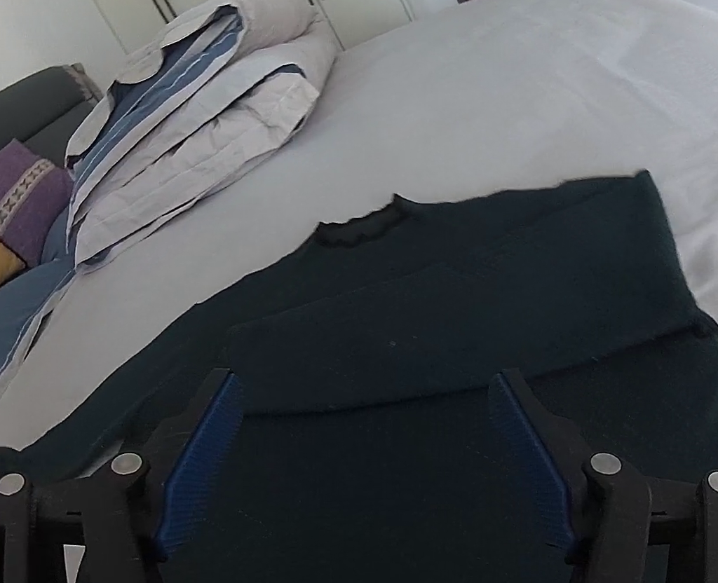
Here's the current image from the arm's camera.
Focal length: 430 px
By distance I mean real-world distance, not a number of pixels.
line length point 393,527 to point 600,521 ... 17.3 centimetres
line length point 192,218 to point 146,179 ... 18.9 centimetres
depth reading for point 192,218 ... 75.9 centimetres
nearest to cam (point 221,99|point 600,521) ... Point 600,521
point 322,96 distance to camera ... 98.7 centimetres
camera-to-point 146,179 distance ... 82.7 centimetres
depth reading for point 194,111 ... 78.6 centimetres
point 393,527 depth (from camera) ... 21.0 centimetres
